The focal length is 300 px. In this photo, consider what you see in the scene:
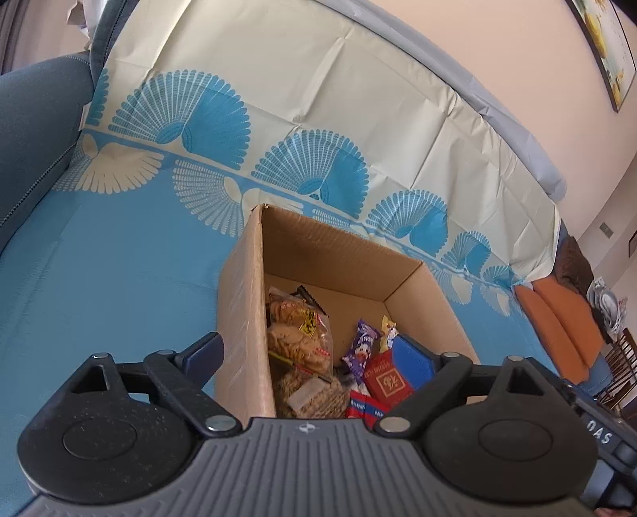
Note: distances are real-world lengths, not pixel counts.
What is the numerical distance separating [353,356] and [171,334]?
208 mm

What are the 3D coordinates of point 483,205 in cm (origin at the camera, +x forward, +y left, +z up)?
(78.6, -53.5, 18.4)

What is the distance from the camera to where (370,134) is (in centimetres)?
59.4

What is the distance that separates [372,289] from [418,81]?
49.0cm

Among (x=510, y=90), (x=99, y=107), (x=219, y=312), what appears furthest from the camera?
(x=510, y=90)

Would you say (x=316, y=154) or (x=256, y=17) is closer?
(x=256, y=17)

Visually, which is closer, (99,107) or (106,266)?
(106,266)

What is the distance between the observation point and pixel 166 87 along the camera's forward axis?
16.40 inches

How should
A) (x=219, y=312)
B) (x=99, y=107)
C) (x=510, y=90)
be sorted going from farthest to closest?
(x=510, y=90) → (x=99, y=107) → (x=219, y=312)

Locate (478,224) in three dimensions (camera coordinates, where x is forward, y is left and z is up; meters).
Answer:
(0.819, -0.529, 0.131)

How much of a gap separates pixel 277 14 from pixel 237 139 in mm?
268

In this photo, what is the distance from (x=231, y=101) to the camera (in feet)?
1.551

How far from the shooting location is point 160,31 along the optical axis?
1.154ft

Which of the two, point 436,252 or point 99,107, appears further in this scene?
point 436,252

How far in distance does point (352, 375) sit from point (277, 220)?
20.6 cm

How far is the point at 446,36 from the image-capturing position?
58.1 centimetres

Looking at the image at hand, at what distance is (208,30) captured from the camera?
0.386m

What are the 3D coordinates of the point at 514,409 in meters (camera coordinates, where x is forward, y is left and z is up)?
(0.056, -0.052, -0.037)

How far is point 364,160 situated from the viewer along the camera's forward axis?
0.627m

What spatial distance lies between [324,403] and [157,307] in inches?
8.42

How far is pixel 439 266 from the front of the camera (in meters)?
0.801

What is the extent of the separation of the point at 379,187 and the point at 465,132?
298 millimetres

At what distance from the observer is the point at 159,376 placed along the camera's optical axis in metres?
0.076
